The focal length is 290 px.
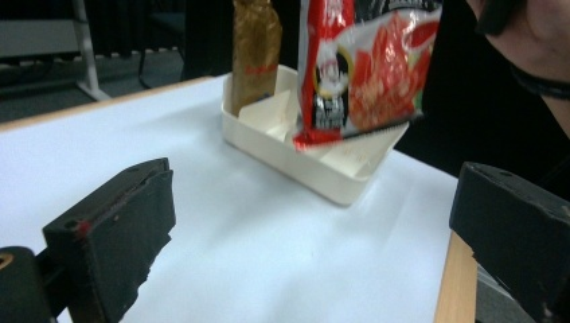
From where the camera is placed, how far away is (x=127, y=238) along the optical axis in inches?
2.62

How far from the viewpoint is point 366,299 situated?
0.271 metres

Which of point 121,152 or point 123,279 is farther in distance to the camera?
point 121,152

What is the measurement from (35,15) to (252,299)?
6.814ft

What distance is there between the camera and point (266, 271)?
27.3 centimetres

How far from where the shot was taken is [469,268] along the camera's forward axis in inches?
12.96

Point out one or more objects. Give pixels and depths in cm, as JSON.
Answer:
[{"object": "hanging packet", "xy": [363, 66], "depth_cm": 22.7}, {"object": "tray", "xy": [256, 137], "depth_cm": 38.3}, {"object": "brown packet", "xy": [256, 46], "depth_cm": 38.5}]

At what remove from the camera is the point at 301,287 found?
0.267 m

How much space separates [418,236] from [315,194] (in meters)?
0.135

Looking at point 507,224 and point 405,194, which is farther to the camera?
point 405,194

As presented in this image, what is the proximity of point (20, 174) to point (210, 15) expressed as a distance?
4.033 feet

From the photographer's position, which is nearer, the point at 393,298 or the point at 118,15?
the point at 393,298

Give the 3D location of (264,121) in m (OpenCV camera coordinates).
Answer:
(-0.032, -0.061, 0.443)

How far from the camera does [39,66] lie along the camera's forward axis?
1814 mm

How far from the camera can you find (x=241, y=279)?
0.856 ft

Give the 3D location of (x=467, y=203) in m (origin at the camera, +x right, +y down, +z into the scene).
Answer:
(0.053, 0.012, 0.085)

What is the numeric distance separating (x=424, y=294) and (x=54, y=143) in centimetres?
45.0

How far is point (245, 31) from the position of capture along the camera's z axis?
0.363 m
